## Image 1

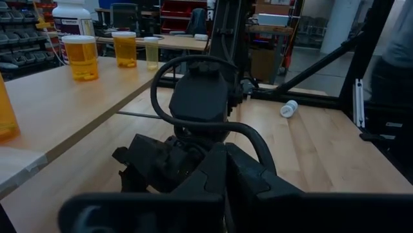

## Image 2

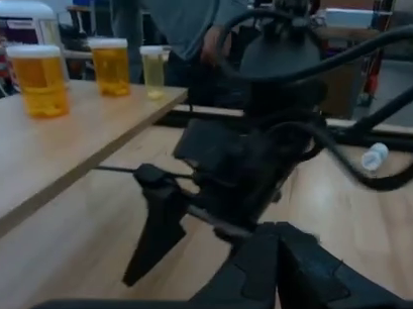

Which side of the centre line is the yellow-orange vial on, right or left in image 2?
left
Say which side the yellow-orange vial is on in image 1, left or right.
left
